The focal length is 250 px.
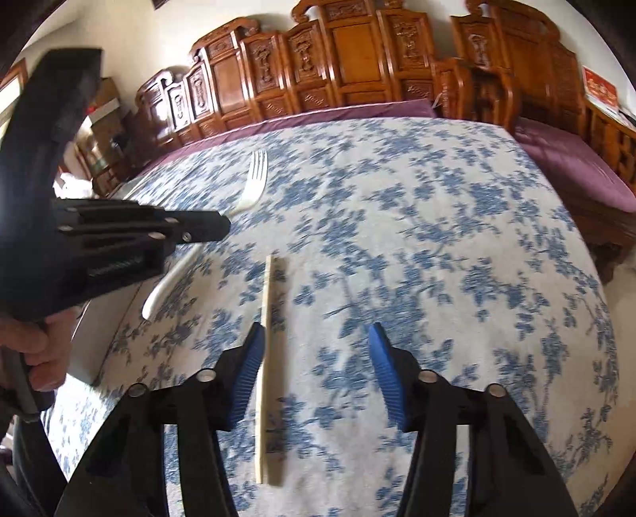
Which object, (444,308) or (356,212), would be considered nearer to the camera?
(444,308)

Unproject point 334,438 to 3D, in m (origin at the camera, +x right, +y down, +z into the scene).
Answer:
(0.011, 0.104, 0.125)

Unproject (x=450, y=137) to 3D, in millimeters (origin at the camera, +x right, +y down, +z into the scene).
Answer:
(228, -223, 329)

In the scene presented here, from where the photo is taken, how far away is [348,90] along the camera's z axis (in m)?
0.896

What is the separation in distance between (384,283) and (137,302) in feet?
0.968

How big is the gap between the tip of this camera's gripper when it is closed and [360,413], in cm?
6.0

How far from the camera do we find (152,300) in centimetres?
15.4

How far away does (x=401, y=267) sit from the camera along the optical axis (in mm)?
194

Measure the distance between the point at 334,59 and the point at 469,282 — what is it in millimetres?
1158

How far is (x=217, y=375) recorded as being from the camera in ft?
0.253

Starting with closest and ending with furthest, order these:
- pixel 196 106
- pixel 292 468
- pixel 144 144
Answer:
pixel 292 468 < pixel 196 106 < pixel 144 144

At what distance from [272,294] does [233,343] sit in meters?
0.054

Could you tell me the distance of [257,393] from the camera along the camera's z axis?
0.154m

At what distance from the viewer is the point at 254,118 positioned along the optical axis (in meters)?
1.125

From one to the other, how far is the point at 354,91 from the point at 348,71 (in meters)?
0.105

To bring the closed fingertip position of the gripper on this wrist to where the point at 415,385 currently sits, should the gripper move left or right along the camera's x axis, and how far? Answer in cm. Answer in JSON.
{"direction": "right", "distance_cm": 3.3}

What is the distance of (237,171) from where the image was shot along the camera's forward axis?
16.20 inches

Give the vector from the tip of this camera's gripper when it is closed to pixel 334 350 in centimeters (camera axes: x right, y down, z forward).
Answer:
(1.2, 2.0, 3.5)

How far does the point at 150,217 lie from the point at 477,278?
0.242 m

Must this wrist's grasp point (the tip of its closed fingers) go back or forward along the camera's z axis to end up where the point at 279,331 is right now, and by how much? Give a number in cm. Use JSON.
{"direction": "forward", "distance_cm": 5.5}

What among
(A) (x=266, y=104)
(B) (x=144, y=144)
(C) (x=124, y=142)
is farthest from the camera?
(B) (x=144, y=144)

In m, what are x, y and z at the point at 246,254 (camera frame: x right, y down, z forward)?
(-0.074, -0.015, 0.251)

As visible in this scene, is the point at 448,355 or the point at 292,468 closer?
the point at 292,468

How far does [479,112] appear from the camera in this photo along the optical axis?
1.731 feet

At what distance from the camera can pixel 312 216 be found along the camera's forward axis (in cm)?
26.5

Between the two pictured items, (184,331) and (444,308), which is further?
(184,331)

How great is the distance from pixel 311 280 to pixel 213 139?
1.320m
